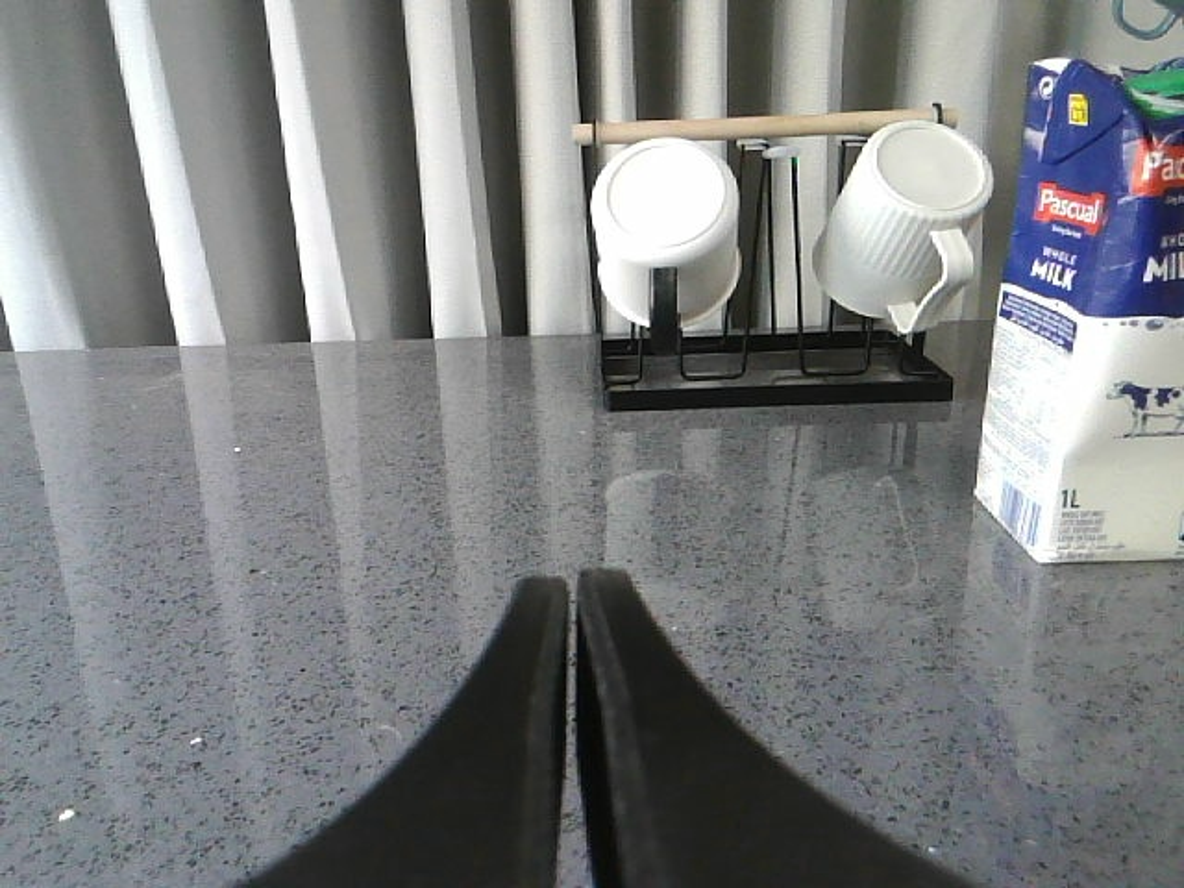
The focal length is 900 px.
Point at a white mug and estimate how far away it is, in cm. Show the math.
Position in the image: (894, 254)
Edges: (842, 189), (971, 254)
Apparent span = sqrt((971 - 842)^2 + (254 - 189)^2) = 144 px
Physical span: about 8.6 cm
Distance = focal length * physical span / apparent span = 900 * 8.6 / 144 = 53.8 cm
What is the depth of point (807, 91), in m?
0.713
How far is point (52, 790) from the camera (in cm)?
29.0
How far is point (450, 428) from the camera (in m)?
0.579
